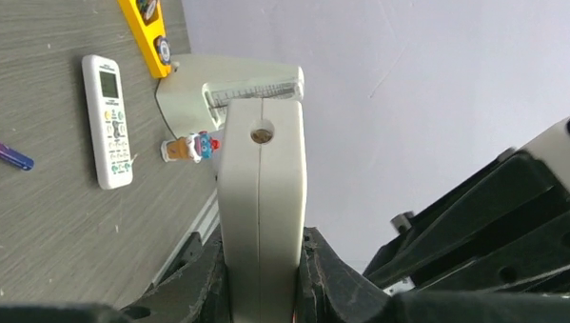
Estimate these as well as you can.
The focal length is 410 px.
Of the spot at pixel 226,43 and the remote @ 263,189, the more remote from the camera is the spot at pixel 226,43.
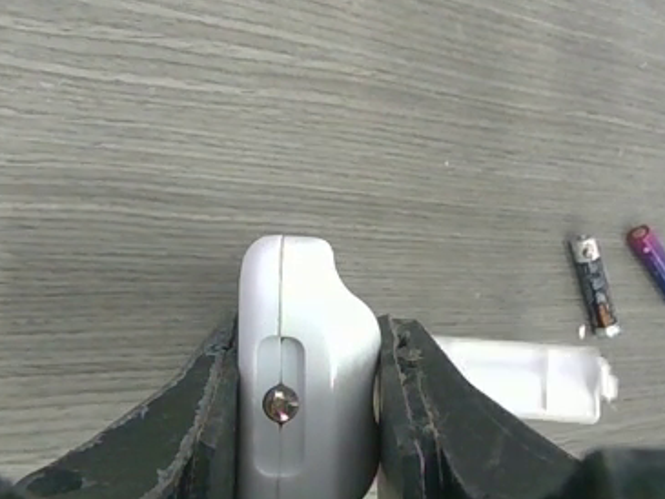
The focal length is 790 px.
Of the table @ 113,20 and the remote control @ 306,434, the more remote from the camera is the table.
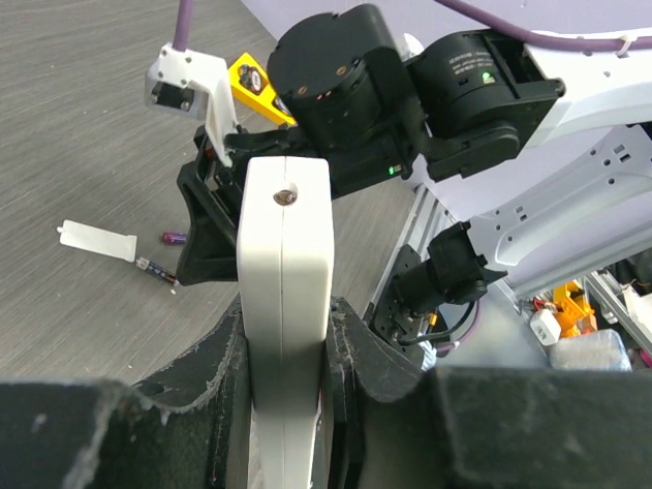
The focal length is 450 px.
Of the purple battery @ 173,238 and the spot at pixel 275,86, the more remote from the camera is the purple battery @ 173,238.
